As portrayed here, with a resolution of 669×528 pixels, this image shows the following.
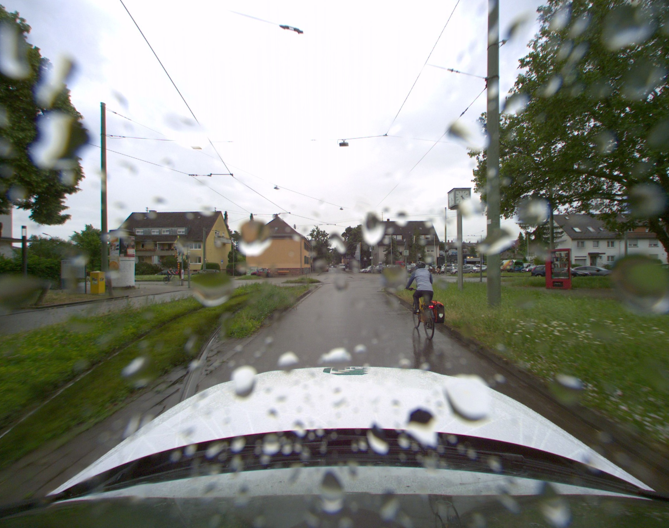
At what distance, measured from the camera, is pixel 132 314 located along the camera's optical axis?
24.0ft

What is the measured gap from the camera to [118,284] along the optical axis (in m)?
18.7

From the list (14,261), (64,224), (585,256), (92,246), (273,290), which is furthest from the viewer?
(585,256)

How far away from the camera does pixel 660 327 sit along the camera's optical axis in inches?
180

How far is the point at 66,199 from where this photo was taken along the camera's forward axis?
1421 cm

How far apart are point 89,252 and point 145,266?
8720 millimetres

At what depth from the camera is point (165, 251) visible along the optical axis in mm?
52190

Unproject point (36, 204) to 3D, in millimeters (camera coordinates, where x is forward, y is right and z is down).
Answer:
(12770, -13727, -2718)

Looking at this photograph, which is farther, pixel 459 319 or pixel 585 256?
pixel 585 256

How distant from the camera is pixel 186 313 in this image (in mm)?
8851

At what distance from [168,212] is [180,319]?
61.0m

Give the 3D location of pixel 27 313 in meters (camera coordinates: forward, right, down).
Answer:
(10.31, -11.45, 1.82)

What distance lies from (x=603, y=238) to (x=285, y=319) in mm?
68456

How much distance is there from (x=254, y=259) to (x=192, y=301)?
38704mm

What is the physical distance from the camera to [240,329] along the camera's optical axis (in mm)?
6079

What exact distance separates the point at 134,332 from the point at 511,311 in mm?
8279

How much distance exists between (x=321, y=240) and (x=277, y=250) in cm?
2629

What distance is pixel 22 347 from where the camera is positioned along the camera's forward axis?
4.26m

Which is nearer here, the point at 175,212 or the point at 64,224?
the point at 64,224

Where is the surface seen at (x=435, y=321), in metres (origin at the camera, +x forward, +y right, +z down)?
(5.27, 2.00, 1.12)

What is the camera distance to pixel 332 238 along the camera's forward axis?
7552cm

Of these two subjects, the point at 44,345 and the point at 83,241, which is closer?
the point at 44,345

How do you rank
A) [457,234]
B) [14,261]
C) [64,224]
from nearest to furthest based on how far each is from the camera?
1. [457,234]
2. [64,224]
3. [14,261]
